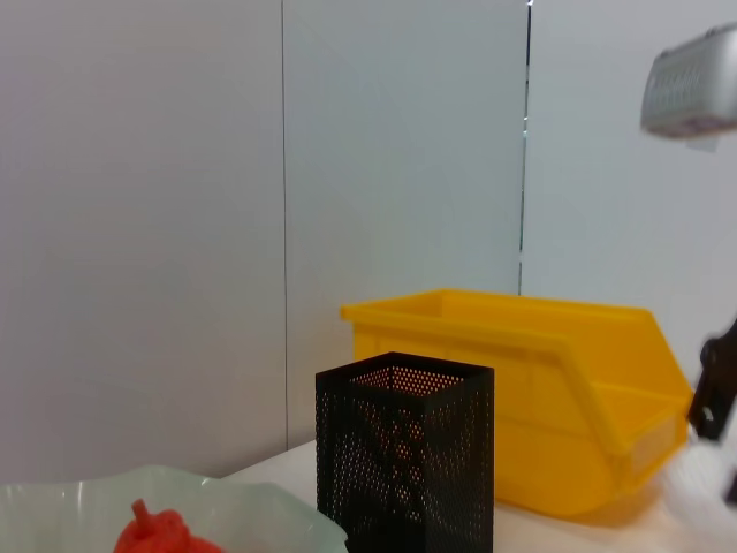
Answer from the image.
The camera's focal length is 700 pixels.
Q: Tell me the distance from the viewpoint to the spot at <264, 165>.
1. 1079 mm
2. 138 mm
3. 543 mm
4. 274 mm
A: 3
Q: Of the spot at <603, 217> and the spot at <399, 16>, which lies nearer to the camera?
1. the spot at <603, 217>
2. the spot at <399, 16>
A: 2
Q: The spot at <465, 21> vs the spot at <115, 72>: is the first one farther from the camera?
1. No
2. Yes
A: 2
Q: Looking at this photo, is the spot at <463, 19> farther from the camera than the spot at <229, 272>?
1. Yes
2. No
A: 1
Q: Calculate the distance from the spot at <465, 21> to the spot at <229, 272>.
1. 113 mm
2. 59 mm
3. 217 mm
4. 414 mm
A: 4
